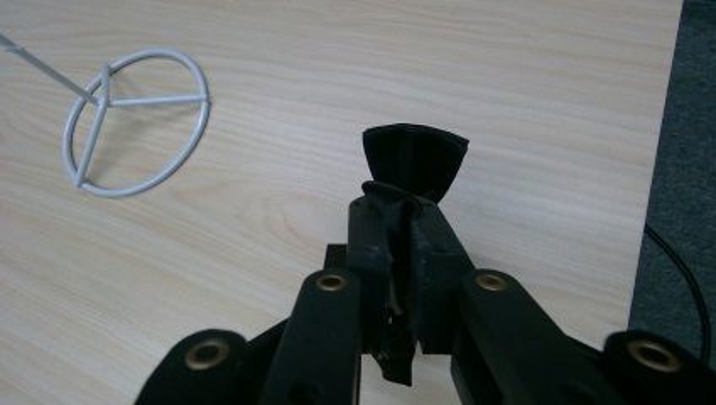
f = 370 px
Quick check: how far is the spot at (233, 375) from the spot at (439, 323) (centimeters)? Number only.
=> 4.5
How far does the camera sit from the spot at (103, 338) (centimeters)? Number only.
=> 25.2
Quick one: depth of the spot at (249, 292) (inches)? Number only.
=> 9.4
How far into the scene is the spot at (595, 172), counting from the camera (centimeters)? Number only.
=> 21.9
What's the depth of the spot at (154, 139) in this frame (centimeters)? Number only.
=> 29.5
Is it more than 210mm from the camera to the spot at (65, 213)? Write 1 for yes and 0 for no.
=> 1
